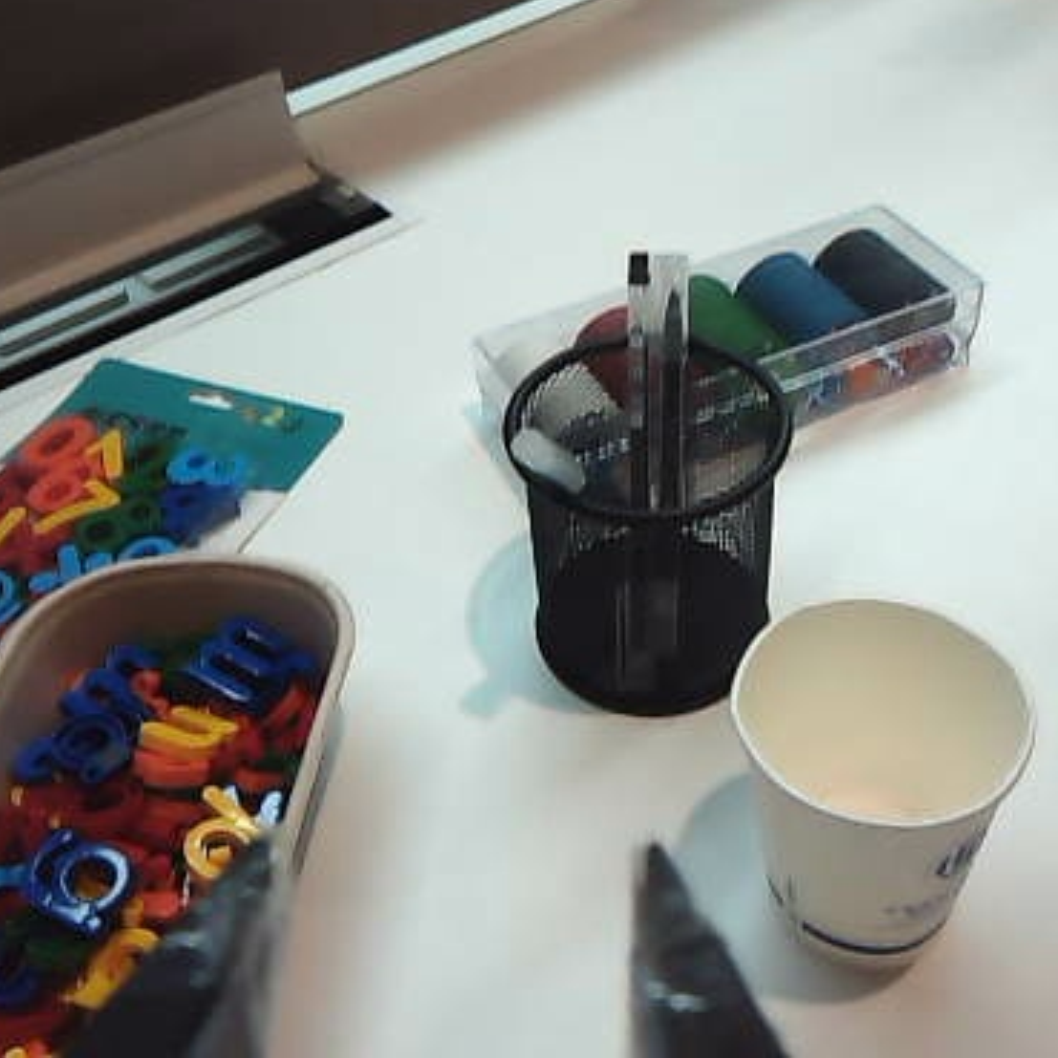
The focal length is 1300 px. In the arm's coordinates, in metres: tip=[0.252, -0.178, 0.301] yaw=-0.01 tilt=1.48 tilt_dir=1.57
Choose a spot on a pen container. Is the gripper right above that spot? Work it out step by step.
Pen container: at (649, 586)
Where the gripper would land: below the image
Offset right in the image: about 0.004 m
Offset up in the image: about 0.237 m
Image right, in the arm's axes = (cos(yaw), sin(yaw)) = (cos(-0.01), sin(-0.01)) = (1.000, -0.010)
Image up, in the arm's axes = (-sin(yaw), cos(yaw)) = (0.010, 1.000)
Move = offset right * image right + offset up * image up = 0.004 * (1.000, -0.010) + 0.237 * (0.010, 1.000) = (0.006, 0.237) m
Target = tip + move = (0.252, -0.178) + (0.006, 0.237) = (0.258, 0.059) m
Distance to move = sqrt(0.006^2 + 0.237^2) = 0.237 m
Lined up (within 0.02 m)? 0.237 >= 0.02, so no
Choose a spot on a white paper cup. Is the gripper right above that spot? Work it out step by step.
White paper cup: at (884, 721)
Where the gripper would land: below the image
Offset right in the image: about 0.068 m
Offset up in the image: about 0.201 m
Image right, in the arm's axes = (cos(yaw), sin(yaw)) = (cos(-0.01), sin(-0.01)) = (1.000, -0.010)
Image up, in the arm's axes = (-sin(yaw), cos(yaw)) = (0.010, 1.000)
Move = offset right * image right + offset up * image up = 0.068 * (1.000, -0.010) + 0.201 * (0.010, 1.000) = (0.070, 0.200) m
Target = tip + move = (0.252, -0.178) + (0.070, 0.200) = (0.322, 0.022) m
Distance to move = sqrt(0.070^2 + 0.200^2) = 0.212 m
Lined up (within 0.02 m)? 0.212 >= 0.02, so no
